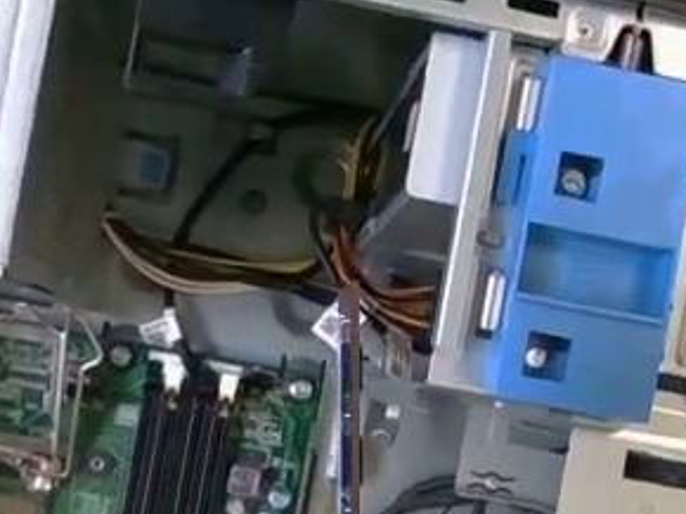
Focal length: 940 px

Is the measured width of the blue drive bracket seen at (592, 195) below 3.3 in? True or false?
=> True
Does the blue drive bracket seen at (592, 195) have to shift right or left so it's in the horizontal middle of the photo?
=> left
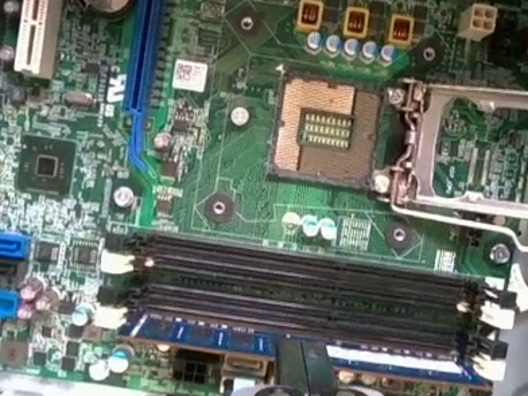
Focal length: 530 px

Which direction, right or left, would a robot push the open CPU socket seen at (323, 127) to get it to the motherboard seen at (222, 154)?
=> left
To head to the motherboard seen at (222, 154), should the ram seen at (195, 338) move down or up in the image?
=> up
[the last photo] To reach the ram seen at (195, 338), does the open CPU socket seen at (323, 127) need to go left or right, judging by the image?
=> left
